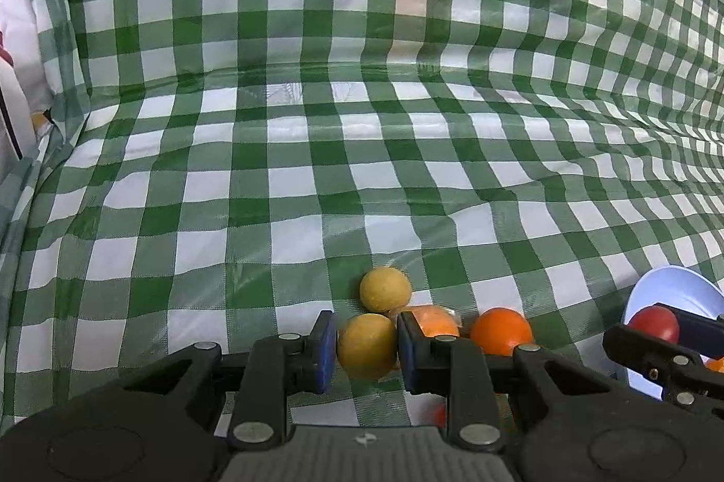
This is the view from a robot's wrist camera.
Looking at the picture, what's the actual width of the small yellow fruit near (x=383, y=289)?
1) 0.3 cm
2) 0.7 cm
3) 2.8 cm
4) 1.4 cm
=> 3) 2.8 cm
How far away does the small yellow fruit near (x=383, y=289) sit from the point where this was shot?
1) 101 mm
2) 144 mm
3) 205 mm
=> 3) 205 mm
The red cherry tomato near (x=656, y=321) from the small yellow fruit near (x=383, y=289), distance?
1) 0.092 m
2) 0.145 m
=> 2) 0.145 m
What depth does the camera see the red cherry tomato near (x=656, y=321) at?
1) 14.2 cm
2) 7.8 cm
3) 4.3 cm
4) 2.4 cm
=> 1) 14.2 cm
